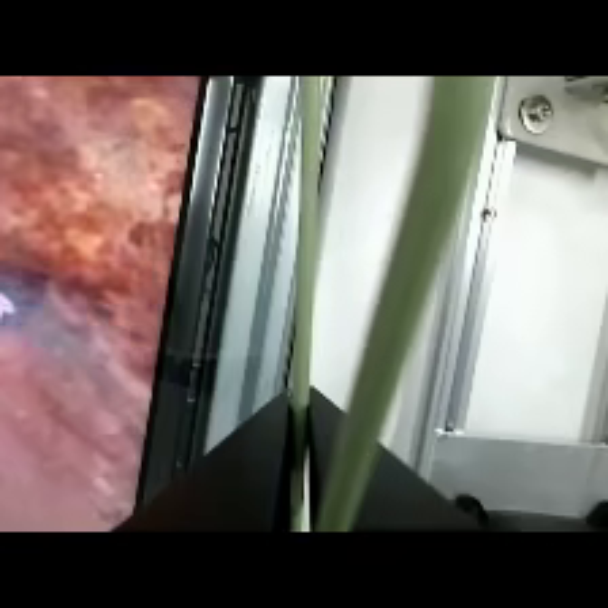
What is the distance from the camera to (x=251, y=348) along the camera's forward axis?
334 mm

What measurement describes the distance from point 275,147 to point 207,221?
0.050 m

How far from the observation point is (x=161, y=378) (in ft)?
1.082

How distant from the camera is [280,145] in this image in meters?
0.324

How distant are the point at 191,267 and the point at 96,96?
0.295ft

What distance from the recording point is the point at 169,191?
1.039 ft

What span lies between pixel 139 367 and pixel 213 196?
92 mm

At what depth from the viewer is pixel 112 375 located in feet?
1.062

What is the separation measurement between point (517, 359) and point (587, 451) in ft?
0.244

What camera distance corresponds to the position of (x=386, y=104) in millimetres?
331

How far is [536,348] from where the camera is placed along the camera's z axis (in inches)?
14.75

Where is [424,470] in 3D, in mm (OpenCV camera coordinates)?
(78, 87, 360)

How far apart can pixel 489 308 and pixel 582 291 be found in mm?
62

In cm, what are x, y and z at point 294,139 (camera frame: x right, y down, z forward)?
(0.5, -8.7, 32.5)

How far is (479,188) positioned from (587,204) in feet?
0.243

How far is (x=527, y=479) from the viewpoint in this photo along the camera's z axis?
377mm

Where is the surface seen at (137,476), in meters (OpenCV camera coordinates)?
(-0.075, 0.083, 0.335)

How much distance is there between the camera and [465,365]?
1.169 ft
